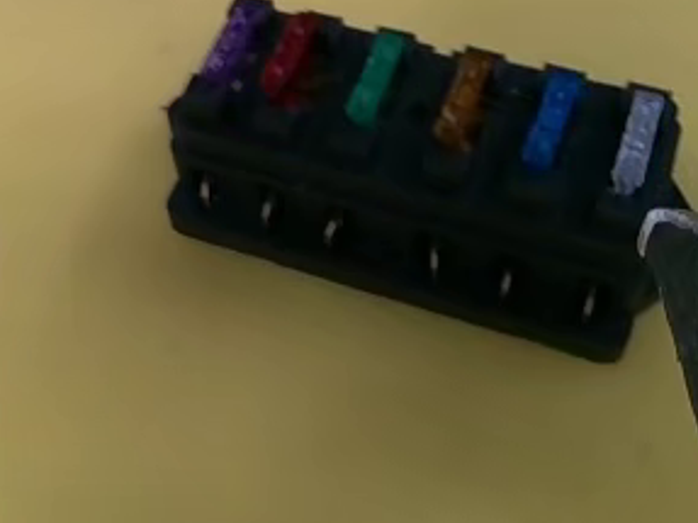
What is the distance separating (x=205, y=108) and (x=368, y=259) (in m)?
0.043

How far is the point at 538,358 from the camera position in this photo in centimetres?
19.3

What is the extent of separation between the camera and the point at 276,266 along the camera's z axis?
0.657 ft

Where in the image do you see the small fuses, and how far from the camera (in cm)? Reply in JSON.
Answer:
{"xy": [421, 86], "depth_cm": 18.2}

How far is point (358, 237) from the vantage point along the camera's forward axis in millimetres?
188

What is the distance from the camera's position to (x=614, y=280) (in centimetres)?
17.4

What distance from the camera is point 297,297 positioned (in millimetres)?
198

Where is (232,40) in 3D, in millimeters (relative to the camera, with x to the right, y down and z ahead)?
(-23, -43, 186)

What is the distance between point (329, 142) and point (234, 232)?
1.19 inches

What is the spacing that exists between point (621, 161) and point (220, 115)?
0.071 m

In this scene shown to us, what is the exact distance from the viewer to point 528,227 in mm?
169

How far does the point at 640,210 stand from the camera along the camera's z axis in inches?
6.55

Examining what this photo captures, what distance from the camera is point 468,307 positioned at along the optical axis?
0.611ft

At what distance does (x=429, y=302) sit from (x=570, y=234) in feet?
0.111

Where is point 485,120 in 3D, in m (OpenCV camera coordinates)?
(0.024, -0.026, 0.178)
